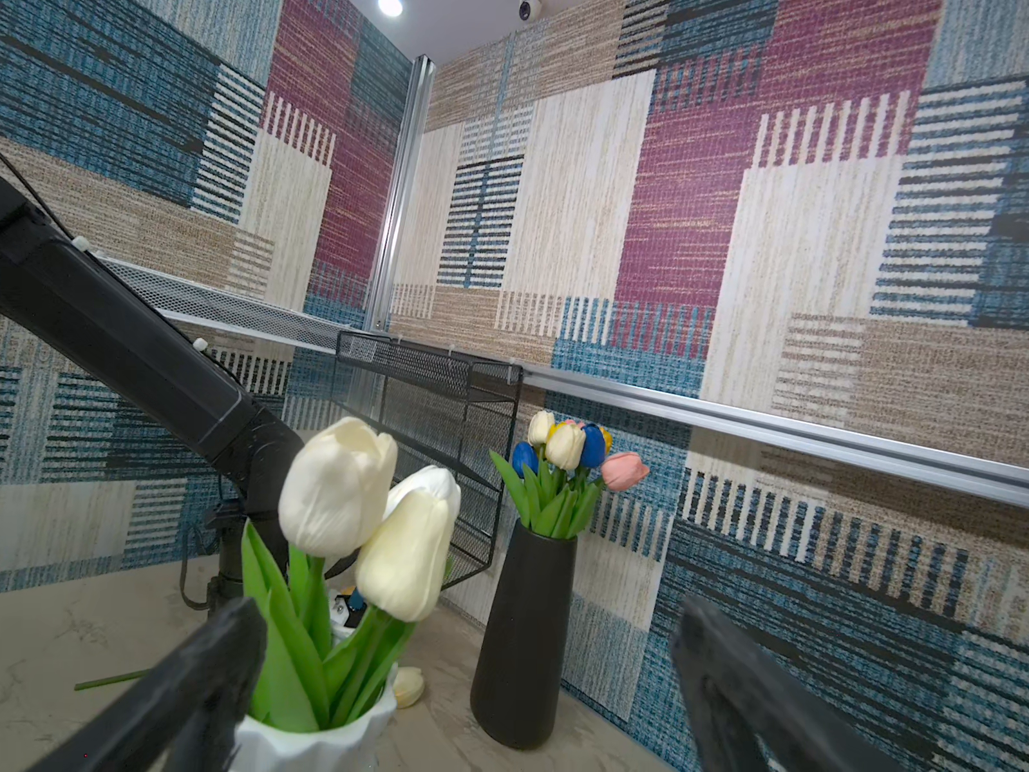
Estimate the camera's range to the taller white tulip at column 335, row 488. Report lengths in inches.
The taller white tulip at column 335, row 488 lies at roughly 5.5 inches from the camera.
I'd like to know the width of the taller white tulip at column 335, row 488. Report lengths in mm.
A grasp on the taller white tulip at column 335, row 488 requires a jaw opening of about 33 millimetres.
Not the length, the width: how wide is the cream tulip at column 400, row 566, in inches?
Side to side, the width of the cream tulip at column 400, row 566 is about 1.1 inches.
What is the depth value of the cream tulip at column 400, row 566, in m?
The distance between the lens and the cream tulip at column 400, row 566 is 0.150 metres.
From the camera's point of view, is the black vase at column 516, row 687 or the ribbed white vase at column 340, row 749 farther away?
Between the ribbed white vase at column 340, row 749 and the black vase at column 516, row 687, the one lying at greater depth is the black vase.
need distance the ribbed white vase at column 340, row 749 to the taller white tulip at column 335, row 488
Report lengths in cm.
Between the ribbed white vase at column 340, row 749 and the taller white tulip at column 335, row 488, the distance is 8.9 centimetres.
